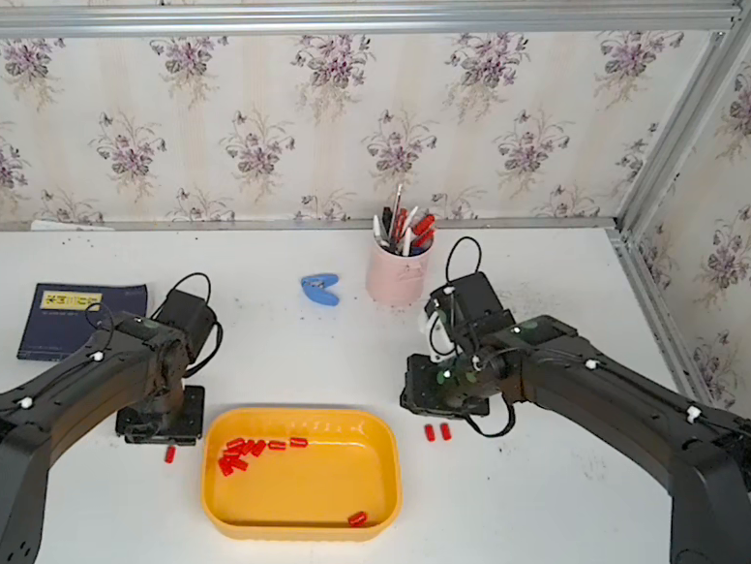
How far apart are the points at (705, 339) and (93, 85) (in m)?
1.018
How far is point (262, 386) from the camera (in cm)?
107.8
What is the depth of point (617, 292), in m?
1.153
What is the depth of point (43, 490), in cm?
50.0
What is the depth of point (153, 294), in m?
1.117
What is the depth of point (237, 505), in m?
0.924
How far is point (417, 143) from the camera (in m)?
1.167
